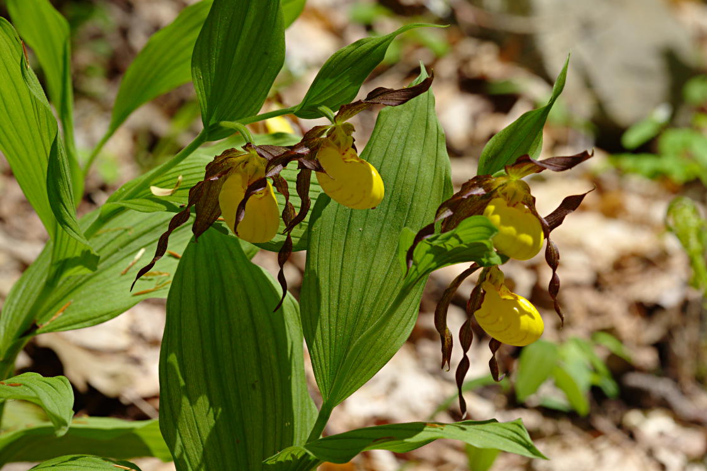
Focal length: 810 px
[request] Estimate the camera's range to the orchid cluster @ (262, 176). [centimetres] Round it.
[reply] 29 centimetres
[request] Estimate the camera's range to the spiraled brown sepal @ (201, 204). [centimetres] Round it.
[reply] 30 centimetres
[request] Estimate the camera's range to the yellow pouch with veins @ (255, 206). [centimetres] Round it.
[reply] 29 centimetres
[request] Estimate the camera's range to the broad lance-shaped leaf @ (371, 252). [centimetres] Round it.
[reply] 32 centimetres
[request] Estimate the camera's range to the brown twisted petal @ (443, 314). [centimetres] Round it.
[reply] 31 centimetres
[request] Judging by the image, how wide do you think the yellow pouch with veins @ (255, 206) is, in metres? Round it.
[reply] 0.02 metres
